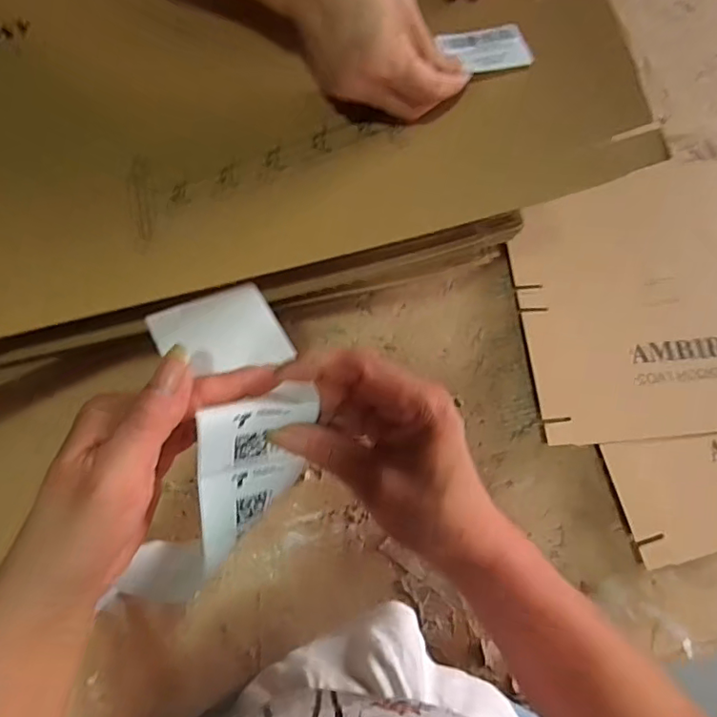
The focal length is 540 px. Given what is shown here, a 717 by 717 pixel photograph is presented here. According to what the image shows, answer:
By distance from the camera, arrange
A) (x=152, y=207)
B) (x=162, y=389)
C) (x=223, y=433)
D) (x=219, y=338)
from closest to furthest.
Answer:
(x=162, y=389)
(x=223, y=433)
(x=219, y=338)
(x=152, y=207)

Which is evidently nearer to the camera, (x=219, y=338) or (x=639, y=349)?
(x=219, y=338)

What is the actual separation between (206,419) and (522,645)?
21.8 centimetres

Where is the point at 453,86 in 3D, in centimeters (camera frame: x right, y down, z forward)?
(6.2, -17.7, 35.2)

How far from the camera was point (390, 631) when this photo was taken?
1.547ft

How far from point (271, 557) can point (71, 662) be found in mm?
312

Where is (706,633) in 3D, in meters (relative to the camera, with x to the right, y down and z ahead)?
(0.361, 0.285, 0.562)

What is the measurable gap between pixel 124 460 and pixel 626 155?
356 millimetres

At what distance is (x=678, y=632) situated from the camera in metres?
0.562

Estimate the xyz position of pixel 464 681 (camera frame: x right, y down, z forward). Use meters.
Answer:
(0.094, 0.285, 0.479)

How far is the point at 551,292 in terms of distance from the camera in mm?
616

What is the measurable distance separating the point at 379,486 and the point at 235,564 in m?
0.365

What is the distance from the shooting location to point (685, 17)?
0.755 m

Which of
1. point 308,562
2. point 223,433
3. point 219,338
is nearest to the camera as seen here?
point 223,433

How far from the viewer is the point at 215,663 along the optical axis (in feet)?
1.801

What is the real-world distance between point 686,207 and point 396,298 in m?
0.382

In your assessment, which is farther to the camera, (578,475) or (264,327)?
(578,475)

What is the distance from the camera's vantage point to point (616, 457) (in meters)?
0.575

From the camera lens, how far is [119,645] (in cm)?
54.6

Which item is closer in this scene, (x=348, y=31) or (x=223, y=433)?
(x=223, y=433)

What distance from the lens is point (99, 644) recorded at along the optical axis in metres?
0.546

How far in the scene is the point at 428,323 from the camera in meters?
0.630

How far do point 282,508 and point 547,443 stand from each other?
0.946 feet
